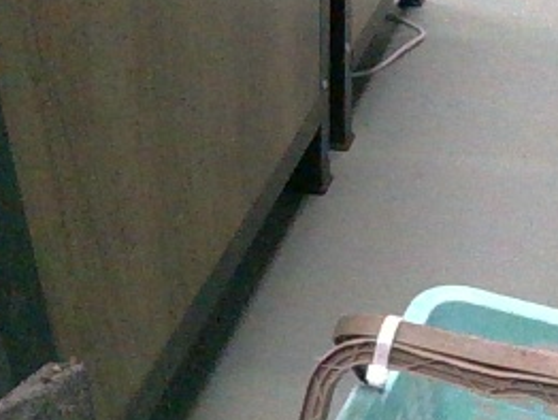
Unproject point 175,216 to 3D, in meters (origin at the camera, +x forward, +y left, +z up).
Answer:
(0.671, 0.079, -0.005)

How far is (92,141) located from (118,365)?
174 mm

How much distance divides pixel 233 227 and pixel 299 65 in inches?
9.49

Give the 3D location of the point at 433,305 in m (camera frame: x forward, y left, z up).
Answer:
(0.588, -0.108, -0.067)

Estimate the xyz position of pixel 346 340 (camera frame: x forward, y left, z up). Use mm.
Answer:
(425, -34, -65)

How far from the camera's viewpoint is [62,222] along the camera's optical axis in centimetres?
50.7

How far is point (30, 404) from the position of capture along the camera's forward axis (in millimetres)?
90

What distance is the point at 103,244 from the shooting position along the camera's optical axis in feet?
1.837

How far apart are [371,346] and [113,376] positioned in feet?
0.836

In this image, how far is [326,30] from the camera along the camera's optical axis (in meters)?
1.073

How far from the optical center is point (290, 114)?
3.166 feet

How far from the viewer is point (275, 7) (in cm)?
86.0

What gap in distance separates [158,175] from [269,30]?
10.96 inches

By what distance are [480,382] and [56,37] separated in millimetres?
289

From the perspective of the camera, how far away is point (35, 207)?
0.479m

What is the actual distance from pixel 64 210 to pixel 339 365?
19.2 cm

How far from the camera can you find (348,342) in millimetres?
421

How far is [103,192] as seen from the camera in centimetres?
55.0
